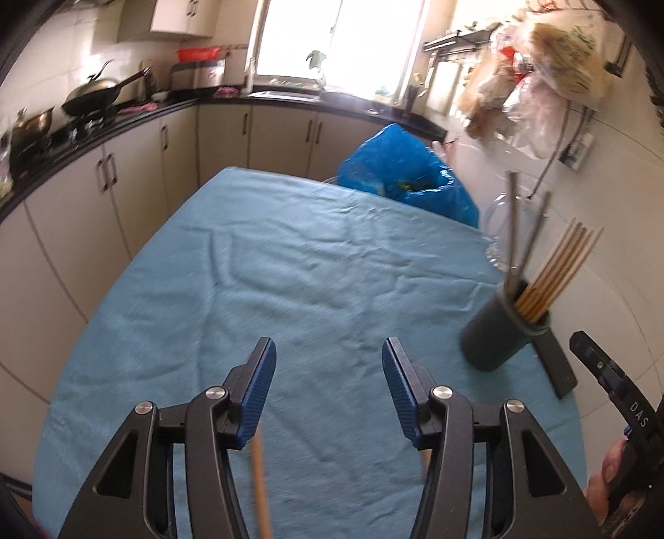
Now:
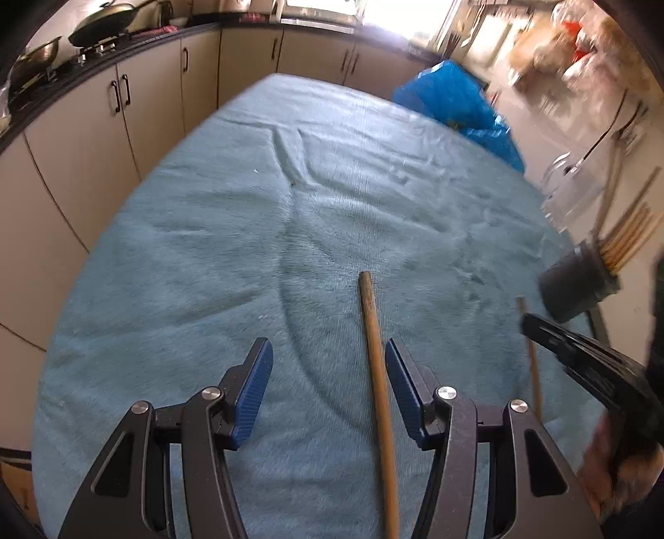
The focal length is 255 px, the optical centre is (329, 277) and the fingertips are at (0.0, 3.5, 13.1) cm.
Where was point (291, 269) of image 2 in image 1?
[204, 349]
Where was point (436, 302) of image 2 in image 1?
[318, 371]
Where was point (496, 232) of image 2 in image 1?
[407, 298]
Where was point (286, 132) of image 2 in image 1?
[220, 235]
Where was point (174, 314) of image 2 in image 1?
[135, 374]
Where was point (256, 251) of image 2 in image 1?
[184, 337]
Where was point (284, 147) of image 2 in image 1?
[215, 251]
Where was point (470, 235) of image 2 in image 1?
[370, 307]
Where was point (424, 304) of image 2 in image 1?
[305, 372]
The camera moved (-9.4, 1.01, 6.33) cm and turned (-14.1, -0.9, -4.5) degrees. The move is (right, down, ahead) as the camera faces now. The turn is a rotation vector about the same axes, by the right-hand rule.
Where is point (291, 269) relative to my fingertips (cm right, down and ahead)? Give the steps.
In image 1: (204, 349)
Lens distortion: too large to triangulate
Depth ≈ 16.5 cm
Right of the camera = (x - centre x) * depth / focal length = (291 - 329) * 16.5 / 255 = -2.5 cm
Down from the camera = (y - centre y) * depth / focal length = (269 - 277) * 16.5 / 255 = -0.5 cm
From the fingertips = (right, down, depth) - fingertips = (-2.5, -0.5, 16.5) - (0.0, 3.5, 13.1) = (-2.5, -4.0, 3.4) cm
Between the fingers? no
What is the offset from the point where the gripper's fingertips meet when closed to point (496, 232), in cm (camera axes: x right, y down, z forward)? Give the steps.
In image 1: (407, 298)
Lens distortion: too large to triangulate
Depth ≈ 25.9 cm
Right of the camera ≈ 20.4 cm
Down from the camera ≈ -5.5 cm
From the fingertips = (right, down, depth) - fingertips = (20.4, -5.5, 25.9) - (0.0, 3.5, 13.1) = (20.4, -9.0, 12.8) cm
Between the fingers? no
